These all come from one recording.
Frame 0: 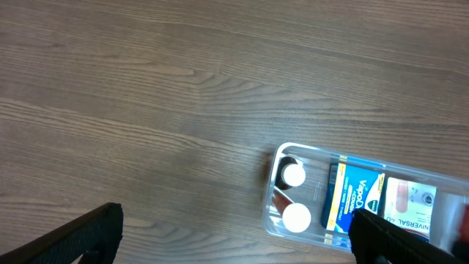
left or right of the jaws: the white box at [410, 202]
Right.
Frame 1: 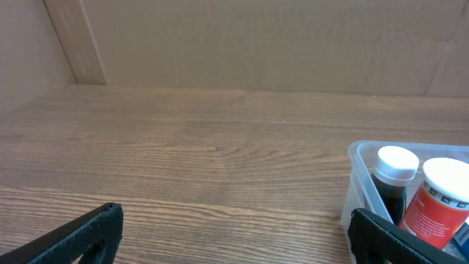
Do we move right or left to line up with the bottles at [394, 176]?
Right.
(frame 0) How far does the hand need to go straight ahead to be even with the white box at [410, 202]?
22.8 cm.
